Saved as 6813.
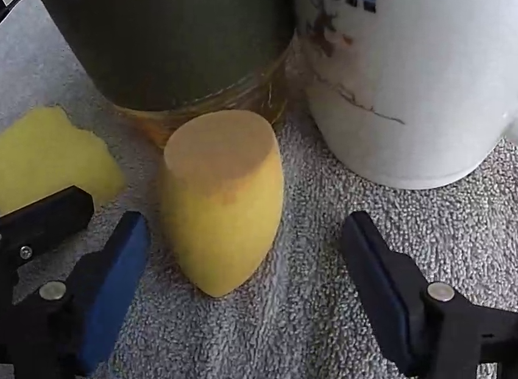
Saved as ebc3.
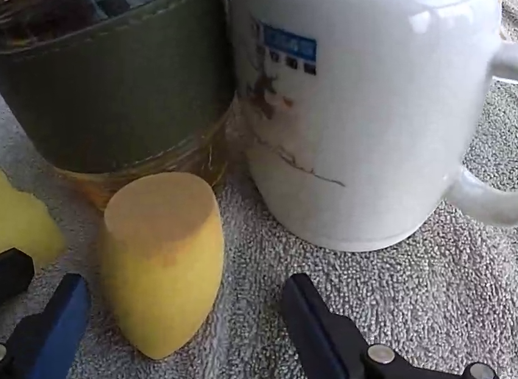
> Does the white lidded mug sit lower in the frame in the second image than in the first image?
yes
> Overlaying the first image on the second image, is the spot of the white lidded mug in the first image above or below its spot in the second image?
above
